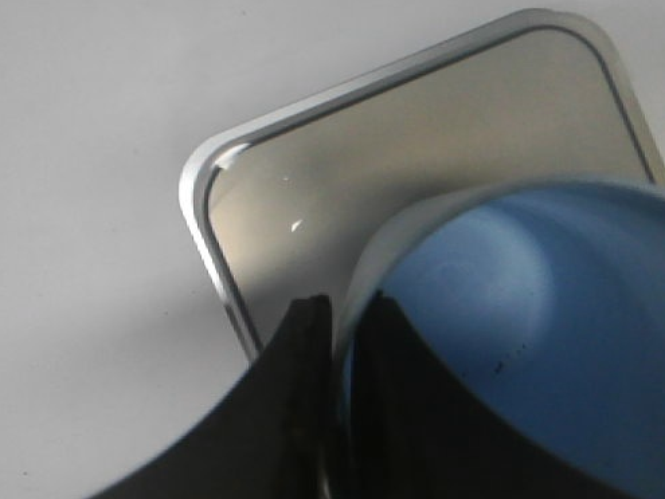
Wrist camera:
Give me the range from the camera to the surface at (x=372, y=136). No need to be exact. 19cm
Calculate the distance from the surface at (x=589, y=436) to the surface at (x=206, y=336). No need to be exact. 12cm
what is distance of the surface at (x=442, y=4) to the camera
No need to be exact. 23cm
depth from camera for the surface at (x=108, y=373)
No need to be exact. 22cm
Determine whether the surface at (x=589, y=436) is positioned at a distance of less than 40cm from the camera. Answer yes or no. yes
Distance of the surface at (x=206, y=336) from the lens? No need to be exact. 23cm
